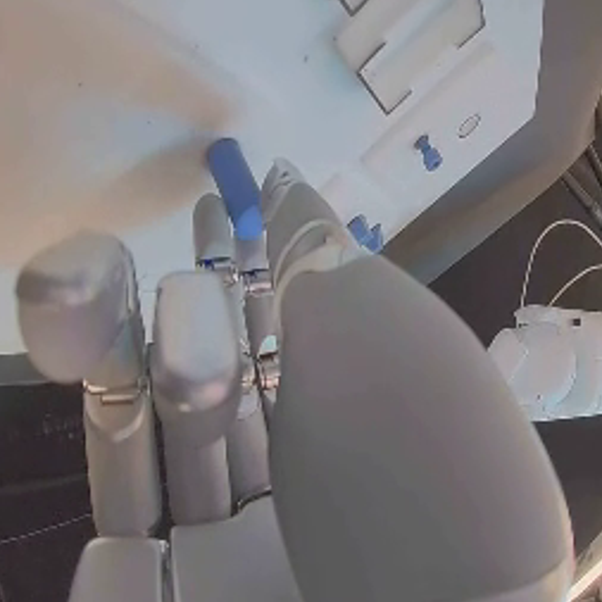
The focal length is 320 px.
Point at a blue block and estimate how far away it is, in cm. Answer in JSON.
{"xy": [239, 189], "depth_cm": 13.1}
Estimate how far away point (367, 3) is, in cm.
11.0
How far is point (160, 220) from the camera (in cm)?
16.4
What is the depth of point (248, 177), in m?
0.134
